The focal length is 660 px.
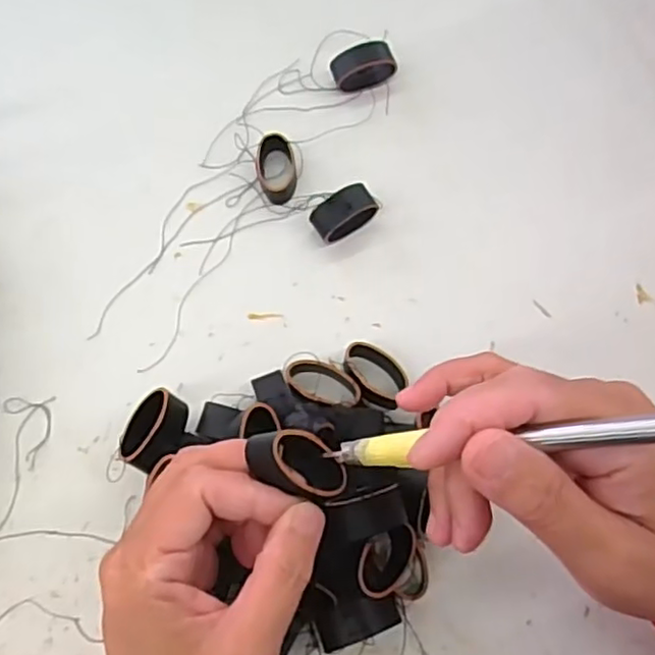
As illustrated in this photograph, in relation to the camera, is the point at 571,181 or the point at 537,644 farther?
the point at 571,181

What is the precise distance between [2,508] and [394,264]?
0.252 m

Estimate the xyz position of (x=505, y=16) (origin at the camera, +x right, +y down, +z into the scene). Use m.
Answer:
(0.116, -0.203, 0.427)

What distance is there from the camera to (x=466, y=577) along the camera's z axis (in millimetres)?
327

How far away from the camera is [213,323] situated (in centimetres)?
37.4

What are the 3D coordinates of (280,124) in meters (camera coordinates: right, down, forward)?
(-0.029, -0.127, 0.409)

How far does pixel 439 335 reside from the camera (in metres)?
0.368

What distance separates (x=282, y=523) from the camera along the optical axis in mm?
249

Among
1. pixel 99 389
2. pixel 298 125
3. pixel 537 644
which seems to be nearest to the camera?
pixel 537 644

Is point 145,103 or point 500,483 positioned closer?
point 500,483

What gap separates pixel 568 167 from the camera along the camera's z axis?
15.33 inches

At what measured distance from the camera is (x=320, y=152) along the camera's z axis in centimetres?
40.3

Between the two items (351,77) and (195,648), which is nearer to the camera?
(195,648)

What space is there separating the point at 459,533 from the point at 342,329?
0.519ft

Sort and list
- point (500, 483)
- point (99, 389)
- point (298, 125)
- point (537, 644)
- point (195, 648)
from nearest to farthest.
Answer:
point (500, 483)
point (195, 648)
point (537, 644)
point (99, 389)
point (298, 125)

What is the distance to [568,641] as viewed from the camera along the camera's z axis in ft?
1.042

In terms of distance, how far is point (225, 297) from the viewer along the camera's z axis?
380 millimetres

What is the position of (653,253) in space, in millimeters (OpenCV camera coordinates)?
(184, -42, 374)

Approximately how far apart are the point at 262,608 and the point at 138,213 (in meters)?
0.251

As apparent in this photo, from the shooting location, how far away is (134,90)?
1.376 feet

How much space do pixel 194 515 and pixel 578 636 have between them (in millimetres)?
202

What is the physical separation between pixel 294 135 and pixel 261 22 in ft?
0.311

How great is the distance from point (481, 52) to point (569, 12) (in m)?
0.065
